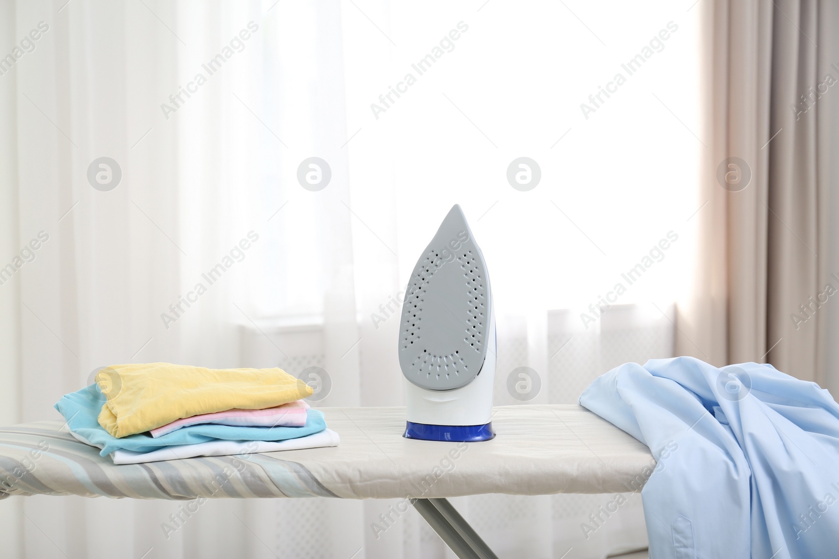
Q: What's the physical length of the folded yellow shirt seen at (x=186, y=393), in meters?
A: around 0.245 m
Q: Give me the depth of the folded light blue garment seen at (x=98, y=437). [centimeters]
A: About 91.7 cm from the camera.
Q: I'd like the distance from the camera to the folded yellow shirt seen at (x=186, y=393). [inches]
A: That's 36.9 in.
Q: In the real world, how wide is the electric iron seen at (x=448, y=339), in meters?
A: Best guess: 0.119 m.
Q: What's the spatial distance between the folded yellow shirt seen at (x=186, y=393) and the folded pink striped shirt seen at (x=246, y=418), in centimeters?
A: Around 7.6 cm, point to point.
